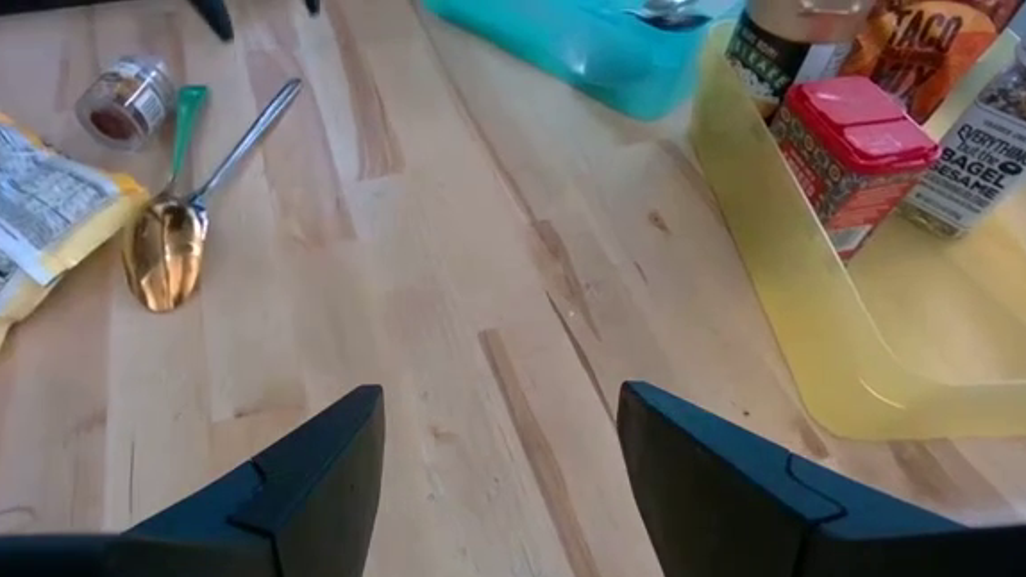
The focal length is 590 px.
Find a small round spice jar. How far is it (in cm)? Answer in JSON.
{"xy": [127, 102], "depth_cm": 35.2}
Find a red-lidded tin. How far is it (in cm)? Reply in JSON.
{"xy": [858, 150], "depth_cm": 26.2}
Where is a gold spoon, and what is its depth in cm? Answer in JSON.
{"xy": [163, 242], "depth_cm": 31.2}
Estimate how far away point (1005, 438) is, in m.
0.267
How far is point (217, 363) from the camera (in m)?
0.285
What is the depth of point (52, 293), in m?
0.308
